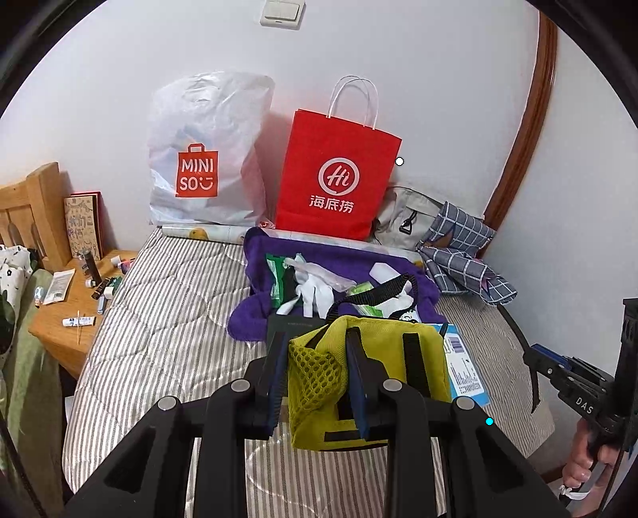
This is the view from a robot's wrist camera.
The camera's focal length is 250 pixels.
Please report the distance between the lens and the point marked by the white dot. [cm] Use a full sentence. The photo places the point marked by the white dot at a depth of 58.0 cm.
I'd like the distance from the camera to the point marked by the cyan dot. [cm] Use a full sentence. From where the picture was taken, the point marked by the cyan dot is about 5.2 cm away.
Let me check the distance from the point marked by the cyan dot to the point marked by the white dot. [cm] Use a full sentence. The Euclidean distance from the point marked by the cyan dot to the point marked by the white dot measures 65.8 cm.
